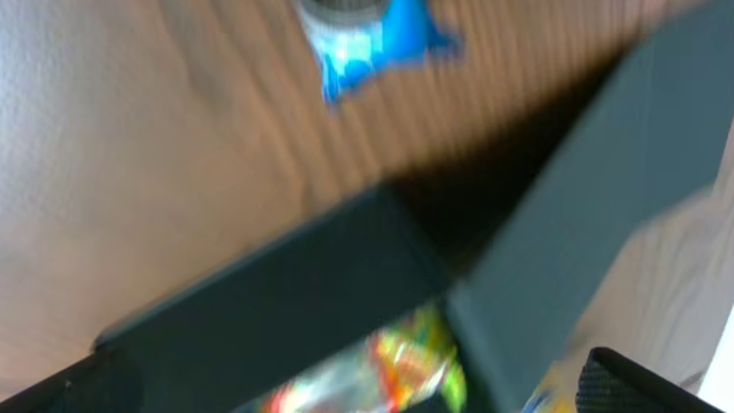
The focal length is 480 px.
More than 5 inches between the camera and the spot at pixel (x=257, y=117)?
Yes.
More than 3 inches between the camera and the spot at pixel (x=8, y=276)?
Yes.
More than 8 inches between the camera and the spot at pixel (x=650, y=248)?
Yes.
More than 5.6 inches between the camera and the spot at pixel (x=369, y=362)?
Yes.
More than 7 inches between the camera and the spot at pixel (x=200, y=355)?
Yes.
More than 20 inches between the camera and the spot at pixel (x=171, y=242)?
No.
